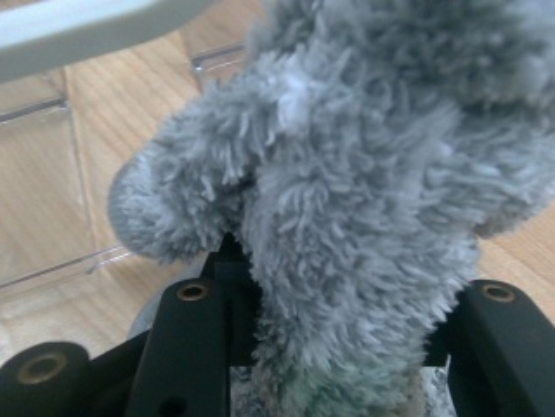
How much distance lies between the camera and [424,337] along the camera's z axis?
0.234ft

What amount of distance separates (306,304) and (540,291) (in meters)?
0.105

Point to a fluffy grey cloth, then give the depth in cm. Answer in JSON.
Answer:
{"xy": [363, 200], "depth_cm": 6.0}

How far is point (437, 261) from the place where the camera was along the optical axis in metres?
0.064

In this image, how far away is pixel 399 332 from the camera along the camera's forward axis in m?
0.068

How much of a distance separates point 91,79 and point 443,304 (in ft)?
0.558

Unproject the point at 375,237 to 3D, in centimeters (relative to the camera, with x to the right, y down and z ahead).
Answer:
(1.6, 0.5, 6.2)

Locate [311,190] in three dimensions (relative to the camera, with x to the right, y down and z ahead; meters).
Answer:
(0.006, -0.003, 0.062)

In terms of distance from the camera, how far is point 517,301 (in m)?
0.068

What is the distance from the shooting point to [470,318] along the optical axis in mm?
65

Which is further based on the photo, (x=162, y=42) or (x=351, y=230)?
(x=162, y=42)

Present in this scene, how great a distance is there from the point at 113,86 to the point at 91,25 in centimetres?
7.5

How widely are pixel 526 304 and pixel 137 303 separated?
0.379 ft

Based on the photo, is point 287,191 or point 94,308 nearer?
point 287,191

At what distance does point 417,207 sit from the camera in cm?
6.0

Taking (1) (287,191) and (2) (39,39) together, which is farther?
(2) (39,39)

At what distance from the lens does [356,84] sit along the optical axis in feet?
0.187

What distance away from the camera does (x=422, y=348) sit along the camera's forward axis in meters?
0.072
